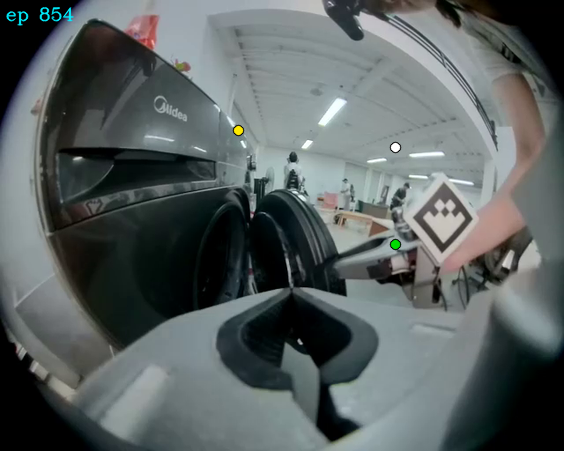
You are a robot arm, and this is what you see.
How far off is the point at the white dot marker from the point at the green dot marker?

190.3 in.

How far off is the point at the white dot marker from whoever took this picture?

116.5 in.

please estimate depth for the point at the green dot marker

5.5 in.

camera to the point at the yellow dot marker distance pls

9.9 in.

